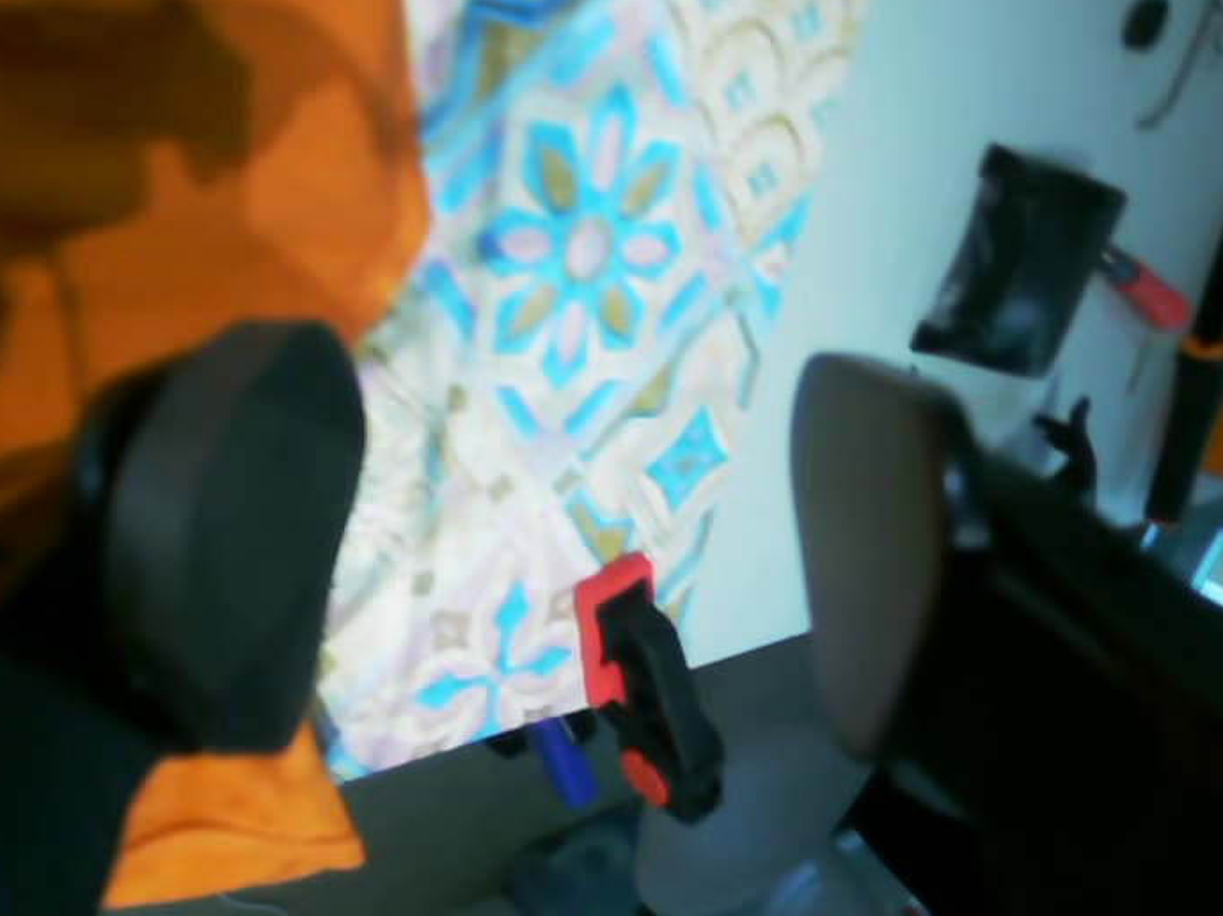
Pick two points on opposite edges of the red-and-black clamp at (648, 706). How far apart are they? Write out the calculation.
True size ~ 9.1 cm
Edges: (596, 574), (694, 820)
Size in pixels = sqrt((694 - 596)**2 + (820 - 574)**2) = 265 px
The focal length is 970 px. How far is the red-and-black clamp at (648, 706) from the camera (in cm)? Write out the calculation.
Distance from the camera = focal length * true size / size in pixels = 970 * 9.1 / 265 = 33.3 cm
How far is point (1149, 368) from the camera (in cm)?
53.2
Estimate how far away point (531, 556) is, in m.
0.290
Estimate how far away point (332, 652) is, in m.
0.256
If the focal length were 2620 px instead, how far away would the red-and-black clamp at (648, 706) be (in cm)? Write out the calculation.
Distance from the camera = focal length * true size / size in pixels = 2620 * 9.1 / 265 = 90.0 cm
